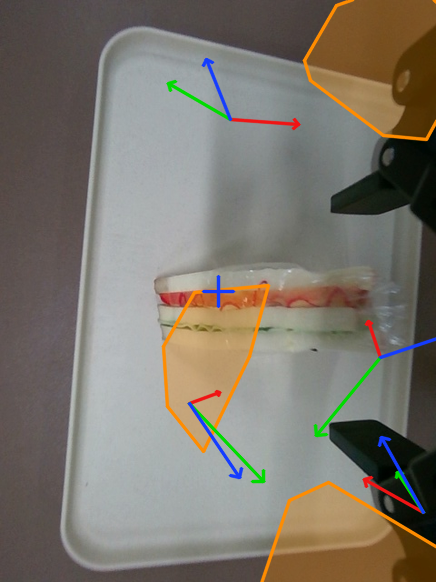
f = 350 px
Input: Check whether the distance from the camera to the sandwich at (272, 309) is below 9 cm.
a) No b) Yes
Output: a) No
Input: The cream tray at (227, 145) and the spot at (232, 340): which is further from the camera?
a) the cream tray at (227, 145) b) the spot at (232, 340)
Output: a) the cream tray at (227, 145)
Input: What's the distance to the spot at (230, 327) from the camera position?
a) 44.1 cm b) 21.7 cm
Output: b) 21.7 cm
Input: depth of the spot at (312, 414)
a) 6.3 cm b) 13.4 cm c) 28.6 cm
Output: c) 28.6 cm
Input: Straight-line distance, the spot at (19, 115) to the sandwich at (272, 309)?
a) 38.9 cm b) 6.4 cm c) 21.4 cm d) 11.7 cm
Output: c) 21.4 cm
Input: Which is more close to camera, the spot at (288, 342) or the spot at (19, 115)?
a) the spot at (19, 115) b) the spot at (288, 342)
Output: b) the spot at (288, 342)
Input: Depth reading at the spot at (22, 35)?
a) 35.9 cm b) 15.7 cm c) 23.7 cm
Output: c) 23.7 cm
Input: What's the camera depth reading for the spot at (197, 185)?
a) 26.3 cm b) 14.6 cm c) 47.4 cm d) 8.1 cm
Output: a) 26.3 cm
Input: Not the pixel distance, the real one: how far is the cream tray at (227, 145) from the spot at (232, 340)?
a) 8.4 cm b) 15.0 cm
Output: b) 15.0 cm
